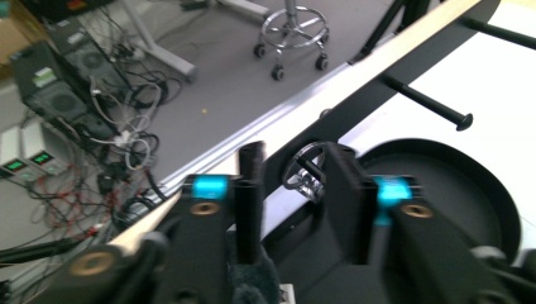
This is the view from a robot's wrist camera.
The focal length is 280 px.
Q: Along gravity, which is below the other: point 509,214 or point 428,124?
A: Point 428,124
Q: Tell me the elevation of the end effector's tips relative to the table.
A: 7.6 inches
